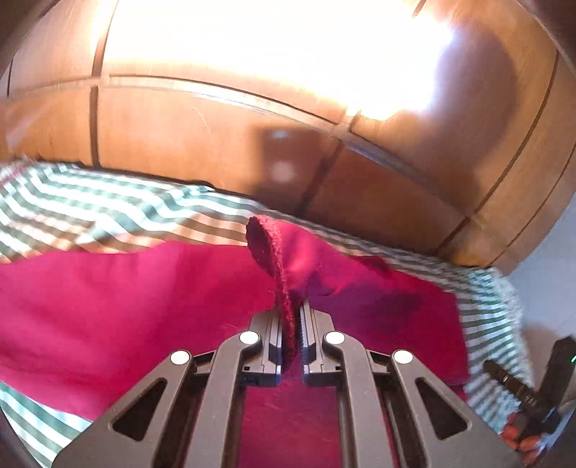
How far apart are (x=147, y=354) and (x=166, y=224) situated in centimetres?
15.4

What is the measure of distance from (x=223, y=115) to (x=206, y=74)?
7.0cm

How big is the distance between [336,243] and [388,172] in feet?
0.517

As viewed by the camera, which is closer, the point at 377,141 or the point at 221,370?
the point at 221,370

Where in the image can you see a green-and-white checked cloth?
(83,216)

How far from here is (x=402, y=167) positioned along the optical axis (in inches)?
13.22

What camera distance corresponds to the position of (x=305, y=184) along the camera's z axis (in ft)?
1.199

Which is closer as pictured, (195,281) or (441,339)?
(195,281)

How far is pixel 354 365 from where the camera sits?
0.063 meters

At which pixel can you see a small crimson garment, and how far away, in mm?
(119,299), 153 mm

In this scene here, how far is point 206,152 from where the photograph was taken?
31.6 centimetres

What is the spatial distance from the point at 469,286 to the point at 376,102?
0.537m

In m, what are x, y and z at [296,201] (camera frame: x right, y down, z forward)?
(0.018, -0.069, 0.389)

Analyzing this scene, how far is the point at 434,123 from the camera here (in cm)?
26.8

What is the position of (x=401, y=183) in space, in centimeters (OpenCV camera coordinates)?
(21.3, -10.5, 35.9)

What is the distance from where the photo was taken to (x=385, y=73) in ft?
0.729

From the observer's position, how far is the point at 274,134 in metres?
0.302

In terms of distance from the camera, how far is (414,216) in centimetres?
41.4

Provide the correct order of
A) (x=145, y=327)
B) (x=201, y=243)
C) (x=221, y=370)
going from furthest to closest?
(x=201, y=243) > (x=145, y=327) > (x=221, y=370)
